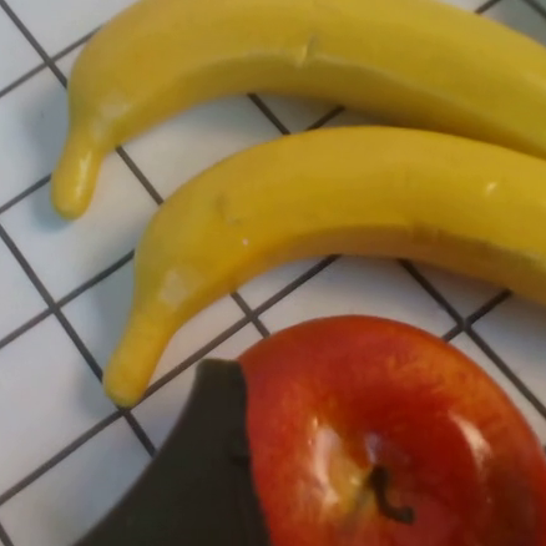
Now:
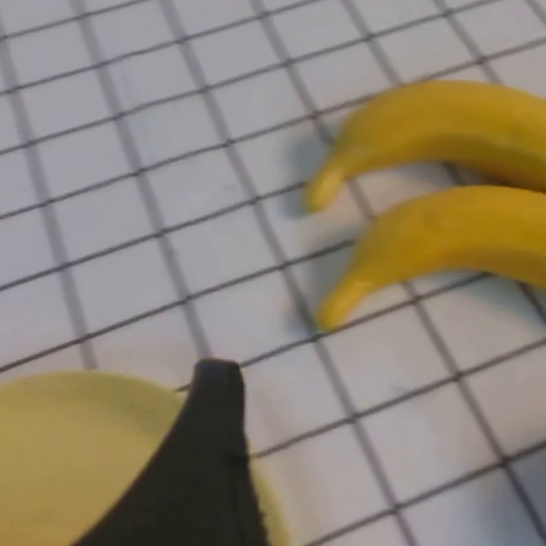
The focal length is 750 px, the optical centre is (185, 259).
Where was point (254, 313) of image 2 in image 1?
[22, 397]
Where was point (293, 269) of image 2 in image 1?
[68, 313]
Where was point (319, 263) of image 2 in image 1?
[103, 293]
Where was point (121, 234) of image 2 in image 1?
out of view
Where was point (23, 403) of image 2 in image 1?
out of view
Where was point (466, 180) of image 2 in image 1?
[283, 117]
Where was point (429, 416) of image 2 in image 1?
hidden
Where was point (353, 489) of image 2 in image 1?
out of view
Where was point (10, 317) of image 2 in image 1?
out of view
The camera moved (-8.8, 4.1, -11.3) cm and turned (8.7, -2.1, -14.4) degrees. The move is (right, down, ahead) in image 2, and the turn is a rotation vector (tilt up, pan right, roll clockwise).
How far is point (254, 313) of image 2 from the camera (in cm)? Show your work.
Same point in image 1: (22, 397)
Lens distortion: small
With the camera's turn undone = (22, 397) rotated by (-8.7, 2.1, 14.4) degrees = (1, 473)
Shift in x = 1 - 254 = -253 px
Pixels from centre = 1 - 185 = -184 px
Depth = (focal length · move right - pixels from centre · move ahead) / shift = (750 · (-8.8) - (-184) · (-11.3)) / (-253) = (-6600 - 2079.2) / (-253) = -8679.2 / (-253) = 34.3 cm
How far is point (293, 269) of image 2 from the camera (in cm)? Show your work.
Same point in image 1: (68, 313)
Lens distortion: small
With the camera's turn undone = (68, 313) rotated by (-8.7, 2.1, 14.4) degrees = (69, 400)
Shift in x = 69 - 293 = -224 px
Pixels from centre = 69 - 185 = -116 px
Depth = (focal length · move right - pixels from centre · move ahead) / shift = (750 · (-8.8) - (-116) · (-11.3)) / (-224) = (-6600 - 1310.8) / (-224) = -7910.8 / (-224) = 35.3 cm
